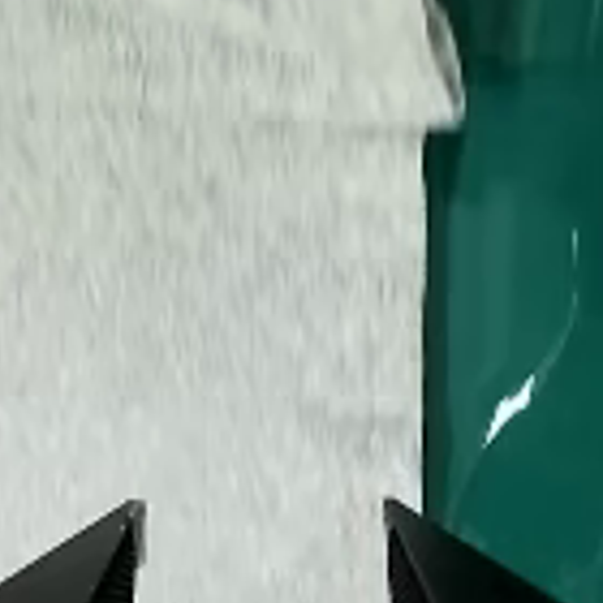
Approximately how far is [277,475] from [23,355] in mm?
80

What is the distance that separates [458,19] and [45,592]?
0.151 meters

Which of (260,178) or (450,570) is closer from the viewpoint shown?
(450,570)

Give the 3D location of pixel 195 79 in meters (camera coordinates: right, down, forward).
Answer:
(-0.025, -0.052, 0.235)

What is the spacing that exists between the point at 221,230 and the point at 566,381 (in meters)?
0.092

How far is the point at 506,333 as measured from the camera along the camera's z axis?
0.799 ft

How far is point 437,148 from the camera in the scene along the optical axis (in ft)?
0.755

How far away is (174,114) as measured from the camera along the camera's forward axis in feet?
0.784

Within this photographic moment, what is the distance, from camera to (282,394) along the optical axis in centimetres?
26.2

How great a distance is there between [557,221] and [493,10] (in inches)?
1.90

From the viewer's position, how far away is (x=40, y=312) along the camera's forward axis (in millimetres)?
269

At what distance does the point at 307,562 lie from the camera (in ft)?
0.923

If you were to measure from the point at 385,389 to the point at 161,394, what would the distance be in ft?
0.204

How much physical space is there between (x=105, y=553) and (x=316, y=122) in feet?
0.414

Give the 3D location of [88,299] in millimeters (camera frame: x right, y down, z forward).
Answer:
(-58, -1, 264)

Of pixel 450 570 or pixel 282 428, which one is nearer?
pixel 450 570

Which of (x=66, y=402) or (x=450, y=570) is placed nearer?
(x=450, y=570)

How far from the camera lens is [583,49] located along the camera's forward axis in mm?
216

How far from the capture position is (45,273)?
0.264 m

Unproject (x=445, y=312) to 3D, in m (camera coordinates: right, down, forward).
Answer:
(0.035, 0.003, 0.244)

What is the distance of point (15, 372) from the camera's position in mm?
278
